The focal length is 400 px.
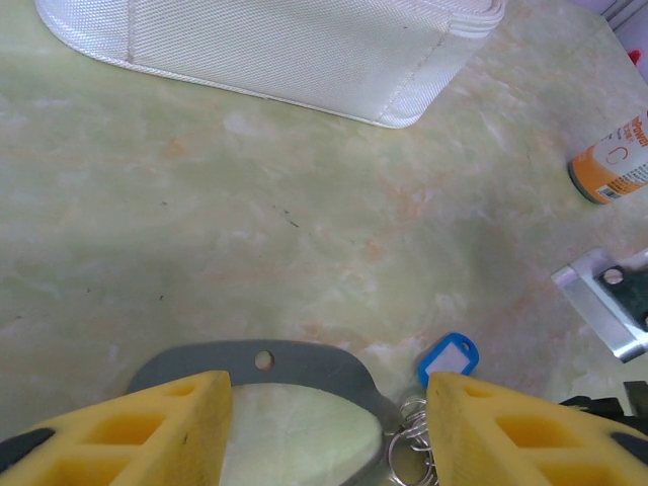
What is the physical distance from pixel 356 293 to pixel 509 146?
22.4 cm

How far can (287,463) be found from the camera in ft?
0.551

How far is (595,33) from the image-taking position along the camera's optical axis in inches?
22.65

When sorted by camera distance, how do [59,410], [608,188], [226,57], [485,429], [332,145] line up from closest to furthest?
[485,429]
[59,410]
[226,57]
[332,145]
[608,188]

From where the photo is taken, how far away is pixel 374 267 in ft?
0.755

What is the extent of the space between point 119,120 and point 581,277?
0.222 meters

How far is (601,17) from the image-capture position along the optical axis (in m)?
0.622

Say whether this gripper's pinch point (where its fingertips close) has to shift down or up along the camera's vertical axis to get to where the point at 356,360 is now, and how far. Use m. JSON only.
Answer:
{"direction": "down", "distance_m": 0.030}

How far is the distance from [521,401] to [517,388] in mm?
190

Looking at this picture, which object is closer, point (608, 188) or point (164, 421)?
point (164, 421)

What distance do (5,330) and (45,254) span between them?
0.106ft

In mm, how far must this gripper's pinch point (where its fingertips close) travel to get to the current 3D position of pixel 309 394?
98

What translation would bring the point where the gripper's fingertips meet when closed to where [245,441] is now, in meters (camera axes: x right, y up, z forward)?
(-0.034, -0.053, 0.070)

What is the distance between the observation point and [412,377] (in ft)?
0.692

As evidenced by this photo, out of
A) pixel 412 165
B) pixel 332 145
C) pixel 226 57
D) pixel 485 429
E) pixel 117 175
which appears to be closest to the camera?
pixel 485 429

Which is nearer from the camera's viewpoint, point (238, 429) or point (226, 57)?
point (238, 429)

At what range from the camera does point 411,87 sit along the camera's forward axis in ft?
0.819

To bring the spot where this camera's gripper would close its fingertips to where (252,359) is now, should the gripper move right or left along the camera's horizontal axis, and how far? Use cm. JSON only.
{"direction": "left", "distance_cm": 3.3}

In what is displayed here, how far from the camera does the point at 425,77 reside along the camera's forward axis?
243 mm

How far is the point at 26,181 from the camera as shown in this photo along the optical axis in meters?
0.171

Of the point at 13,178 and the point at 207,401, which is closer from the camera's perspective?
the point at 207,401

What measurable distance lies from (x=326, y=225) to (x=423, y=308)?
75 millimetres

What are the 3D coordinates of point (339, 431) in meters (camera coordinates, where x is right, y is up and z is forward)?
(0.007, -0.087, 0.183)

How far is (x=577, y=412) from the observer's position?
7.1 centimetres

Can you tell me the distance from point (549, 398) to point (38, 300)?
277 millimetres

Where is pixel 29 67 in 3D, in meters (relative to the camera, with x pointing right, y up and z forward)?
(-0.145, 0.086, 0.194)

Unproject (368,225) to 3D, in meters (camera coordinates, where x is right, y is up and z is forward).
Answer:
(0.027, 0.011, 0.242)
